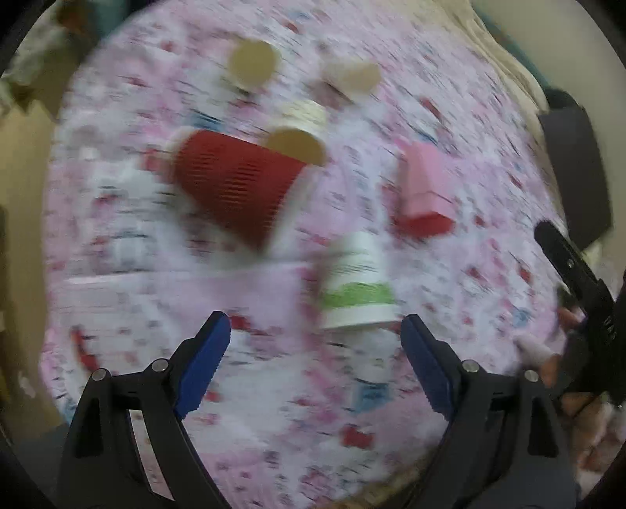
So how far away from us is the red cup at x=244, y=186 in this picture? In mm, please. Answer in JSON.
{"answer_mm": 164}
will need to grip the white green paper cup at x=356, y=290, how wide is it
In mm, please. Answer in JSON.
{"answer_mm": 57}
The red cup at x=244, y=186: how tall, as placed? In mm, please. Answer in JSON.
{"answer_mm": 75}
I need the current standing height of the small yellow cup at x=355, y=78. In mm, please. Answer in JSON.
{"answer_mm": 74}
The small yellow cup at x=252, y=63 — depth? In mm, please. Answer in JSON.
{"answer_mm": 212}
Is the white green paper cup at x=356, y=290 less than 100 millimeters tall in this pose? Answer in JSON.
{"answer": true}
